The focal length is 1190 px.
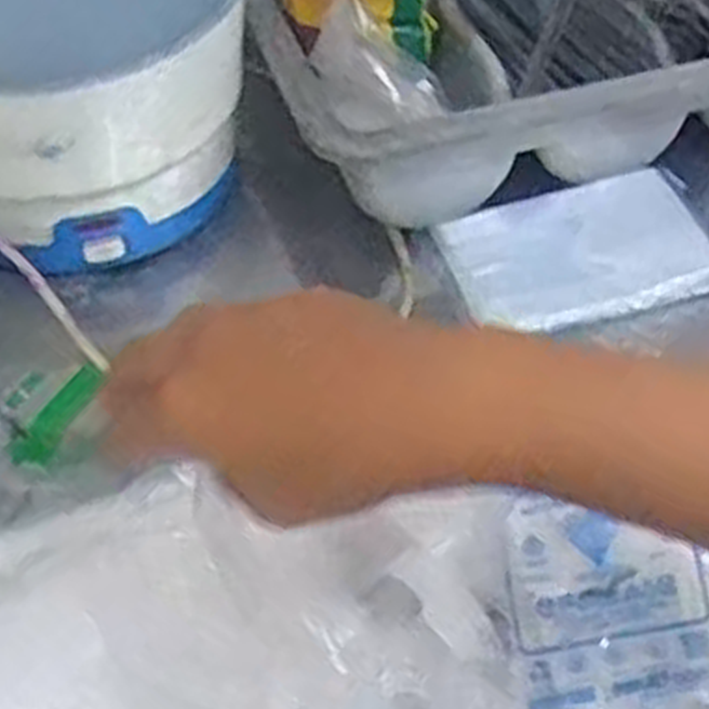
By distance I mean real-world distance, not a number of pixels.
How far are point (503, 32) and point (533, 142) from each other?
0.426 ft

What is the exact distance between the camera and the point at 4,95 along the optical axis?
1.998ft

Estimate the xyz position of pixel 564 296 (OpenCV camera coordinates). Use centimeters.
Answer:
(12.2, -3.3, 67.8)

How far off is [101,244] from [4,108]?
0.107 m

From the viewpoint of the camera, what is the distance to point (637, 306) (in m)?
0.669

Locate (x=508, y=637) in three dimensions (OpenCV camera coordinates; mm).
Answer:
(63, 114, 479)

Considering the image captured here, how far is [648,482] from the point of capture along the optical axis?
0.341 m

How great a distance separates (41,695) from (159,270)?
0.308m

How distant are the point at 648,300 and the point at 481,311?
0.319 ft

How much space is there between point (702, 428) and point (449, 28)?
46.6 centimetres

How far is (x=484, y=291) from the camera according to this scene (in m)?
0.684

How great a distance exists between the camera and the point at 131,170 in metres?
0.650

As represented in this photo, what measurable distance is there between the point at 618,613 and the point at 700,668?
39mm

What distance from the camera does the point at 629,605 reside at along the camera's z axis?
0.477 meters

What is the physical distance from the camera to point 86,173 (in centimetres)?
63.8

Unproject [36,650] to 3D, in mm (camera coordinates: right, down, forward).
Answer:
(-116, 110, 466)

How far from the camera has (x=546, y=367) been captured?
0.344 m

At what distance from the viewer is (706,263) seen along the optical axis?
0.673 m
